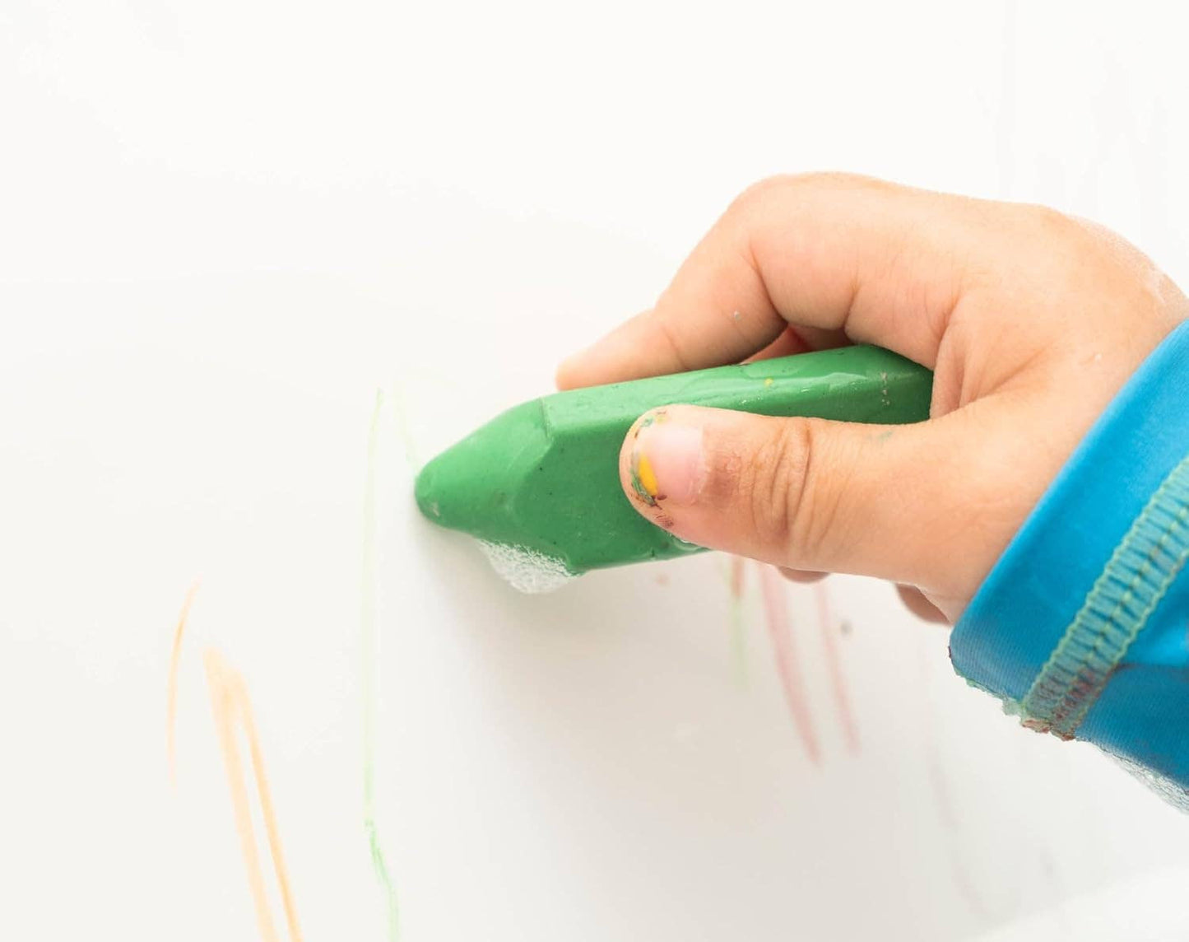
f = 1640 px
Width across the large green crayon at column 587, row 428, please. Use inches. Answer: ~1.0 in
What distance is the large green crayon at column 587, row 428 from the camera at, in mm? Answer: ~231 mm
